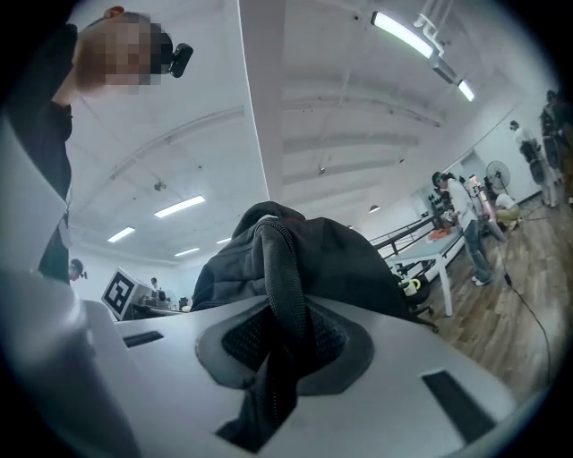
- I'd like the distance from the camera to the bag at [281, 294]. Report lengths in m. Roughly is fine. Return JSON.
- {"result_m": 0.1}
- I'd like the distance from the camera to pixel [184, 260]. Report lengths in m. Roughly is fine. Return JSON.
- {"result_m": 5.9}
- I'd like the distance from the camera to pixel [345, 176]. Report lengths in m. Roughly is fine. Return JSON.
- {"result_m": 4.7}
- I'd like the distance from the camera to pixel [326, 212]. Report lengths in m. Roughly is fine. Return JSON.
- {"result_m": 7.2}
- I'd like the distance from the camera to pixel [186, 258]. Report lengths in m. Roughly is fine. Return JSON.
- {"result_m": 6.0}
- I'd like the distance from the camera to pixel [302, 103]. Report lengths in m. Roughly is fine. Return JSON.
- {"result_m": 1.7}
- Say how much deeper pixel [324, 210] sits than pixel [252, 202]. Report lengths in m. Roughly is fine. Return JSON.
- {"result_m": 2.3}
